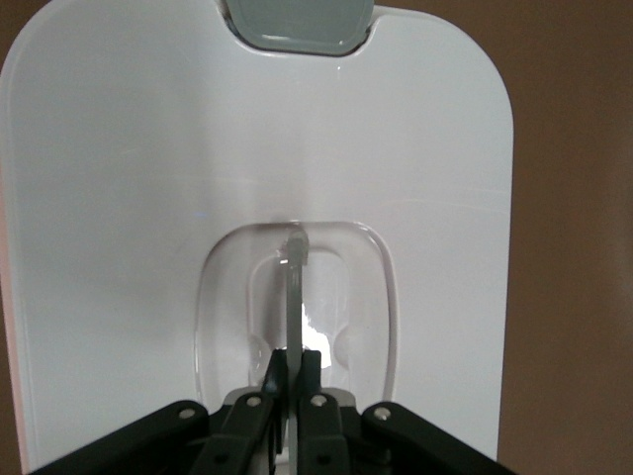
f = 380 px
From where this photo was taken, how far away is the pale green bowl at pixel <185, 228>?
can't see any pale green bowl
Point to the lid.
<119, 198>
